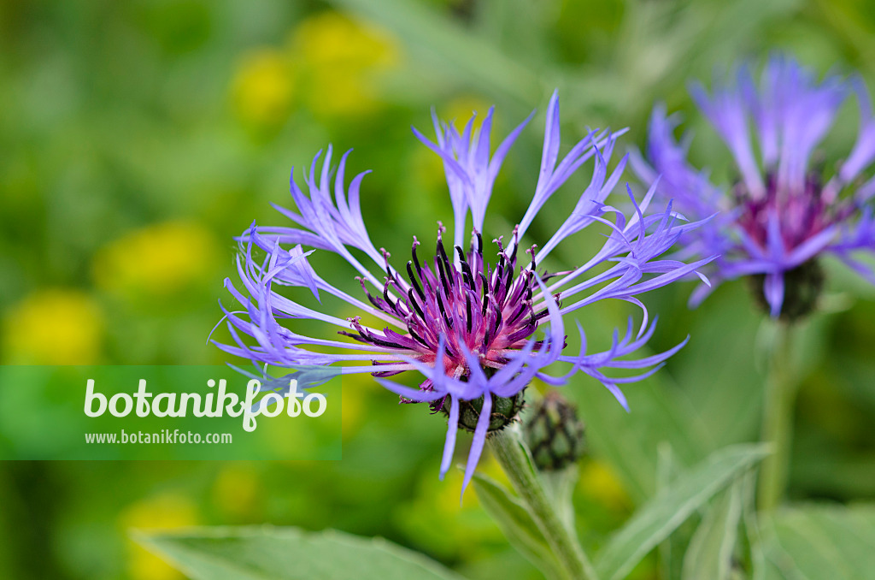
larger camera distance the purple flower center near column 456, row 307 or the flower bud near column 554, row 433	flower bud
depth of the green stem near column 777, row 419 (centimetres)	18.6
